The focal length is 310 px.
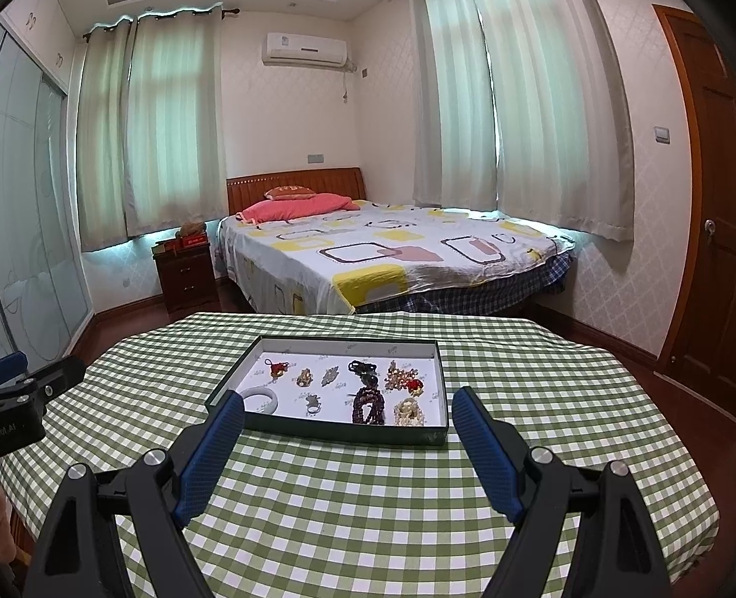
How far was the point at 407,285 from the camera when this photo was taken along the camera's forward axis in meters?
0.85

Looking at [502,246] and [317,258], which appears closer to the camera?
[317,258]

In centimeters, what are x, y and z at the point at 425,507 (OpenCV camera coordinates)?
(6.4, 21.6, 26.2)

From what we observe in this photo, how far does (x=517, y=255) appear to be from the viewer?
1217 mm

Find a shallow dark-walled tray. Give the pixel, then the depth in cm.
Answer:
(328, 432), 35.4 cm

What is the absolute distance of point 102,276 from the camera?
1.88 m

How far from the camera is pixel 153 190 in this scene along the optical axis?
1909mm

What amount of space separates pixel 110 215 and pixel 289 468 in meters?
2.53

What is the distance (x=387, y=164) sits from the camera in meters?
2.65

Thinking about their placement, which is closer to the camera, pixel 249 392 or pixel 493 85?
pixel 249 392

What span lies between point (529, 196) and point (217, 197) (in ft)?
7.54

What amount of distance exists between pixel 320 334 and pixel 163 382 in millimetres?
331

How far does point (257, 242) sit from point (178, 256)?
107.1 centimetres

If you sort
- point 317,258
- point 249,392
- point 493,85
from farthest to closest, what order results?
point 493,85
point 317,258
point 249,392

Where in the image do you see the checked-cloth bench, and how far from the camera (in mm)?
(405,520), 249 mm

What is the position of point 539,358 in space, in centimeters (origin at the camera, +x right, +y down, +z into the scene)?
(32.7, 10.9, 50.8)

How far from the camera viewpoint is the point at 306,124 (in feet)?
8.49

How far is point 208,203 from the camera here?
7.272ft

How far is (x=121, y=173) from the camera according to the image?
167.6cm
